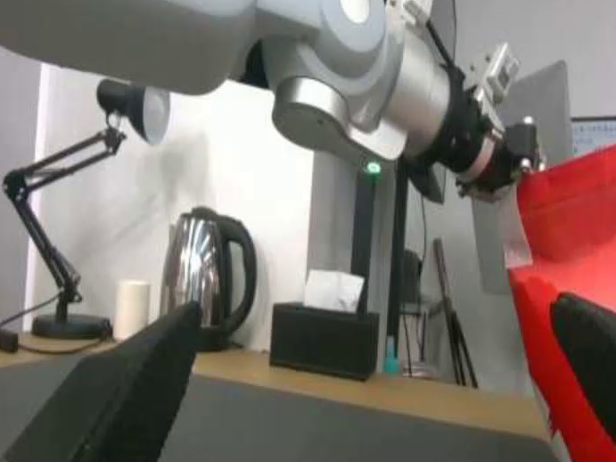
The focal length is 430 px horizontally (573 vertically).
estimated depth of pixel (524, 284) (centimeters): 36.1
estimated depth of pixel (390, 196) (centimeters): 135.5
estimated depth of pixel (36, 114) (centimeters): 126.0
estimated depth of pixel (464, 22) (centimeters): 303.0
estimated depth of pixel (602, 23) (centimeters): 264.3
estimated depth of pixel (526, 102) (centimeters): 152.5
